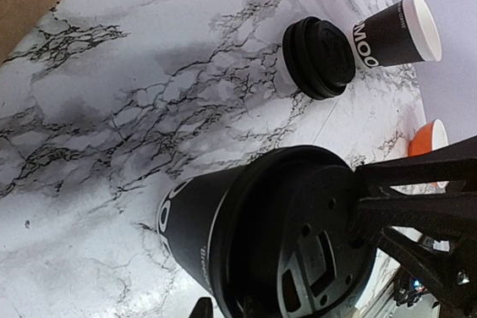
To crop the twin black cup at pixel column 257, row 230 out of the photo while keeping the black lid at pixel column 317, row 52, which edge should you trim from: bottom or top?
Bottom.
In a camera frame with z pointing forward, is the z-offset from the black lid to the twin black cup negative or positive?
Negative.
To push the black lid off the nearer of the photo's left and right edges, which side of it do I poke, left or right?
Left.
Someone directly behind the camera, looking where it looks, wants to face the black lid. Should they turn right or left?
Right.
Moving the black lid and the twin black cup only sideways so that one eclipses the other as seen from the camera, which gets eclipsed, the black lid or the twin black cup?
The black lid.
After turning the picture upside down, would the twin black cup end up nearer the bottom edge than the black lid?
No.
